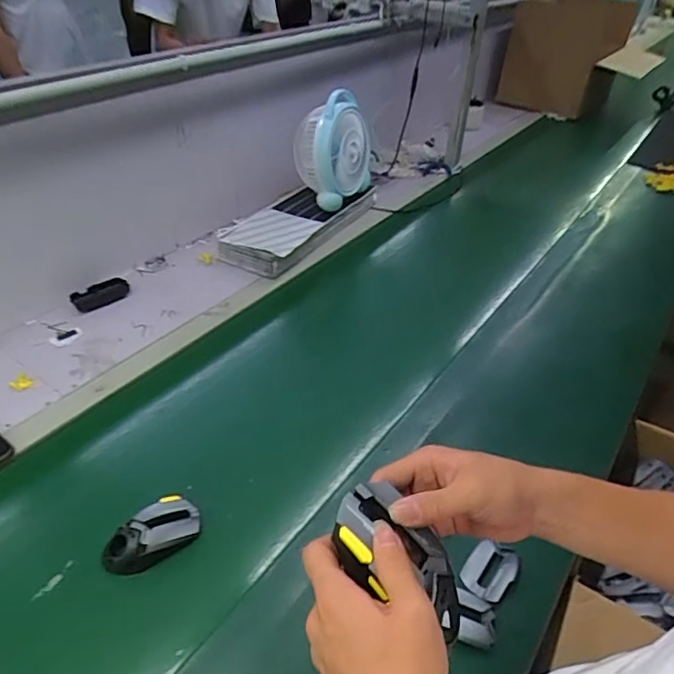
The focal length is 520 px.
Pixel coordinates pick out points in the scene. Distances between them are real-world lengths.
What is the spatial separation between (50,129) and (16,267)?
16.24 inches

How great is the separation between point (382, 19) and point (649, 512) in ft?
4.633

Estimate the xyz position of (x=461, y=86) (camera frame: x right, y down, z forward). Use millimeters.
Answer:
(367, -735, 1540)

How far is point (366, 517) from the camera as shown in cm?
34.8

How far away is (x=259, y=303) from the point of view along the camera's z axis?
1082 mm

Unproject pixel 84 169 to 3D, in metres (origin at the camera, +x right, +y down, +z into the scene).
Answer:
(-0.532, -0.352, 1.104)

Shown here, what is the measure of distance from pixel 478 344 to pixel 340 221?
0.486 meters

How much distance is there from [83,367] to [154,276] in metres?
0.288

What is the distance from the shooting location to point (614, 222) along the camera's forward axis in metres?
1.394

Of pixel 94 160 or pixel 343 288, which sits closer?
pixel 94 160

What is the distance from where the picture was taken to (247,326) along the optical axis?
42.26 inches

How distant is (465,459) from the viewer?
37.9 cm

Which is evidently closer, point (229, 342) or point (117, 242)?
point (229, 342)

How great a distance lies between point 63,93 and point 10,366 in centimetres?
45.3

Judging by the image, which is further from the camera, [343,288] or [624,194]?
[624,194]

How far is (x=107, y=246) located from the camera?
141.2cm

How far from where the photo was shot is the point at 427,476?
388 millimetres

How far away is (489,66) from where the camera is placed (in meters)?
1.860

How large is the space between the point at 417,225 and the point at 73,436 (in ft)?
3.373

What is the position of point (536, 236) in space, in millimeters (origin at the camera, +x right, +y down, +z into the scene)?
(731, -369, 1929)

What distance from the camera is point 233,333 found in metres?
1.046

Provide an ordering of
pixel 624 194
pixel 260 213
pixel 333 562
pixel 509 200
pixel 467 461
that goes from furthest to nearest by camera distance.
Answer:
pixel 509 200
pixel 624 194
pixel 260 213
pixel 467 461
pixel 333 562

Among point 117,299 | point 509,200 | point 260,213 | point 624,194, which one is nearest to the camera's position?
point 117,299
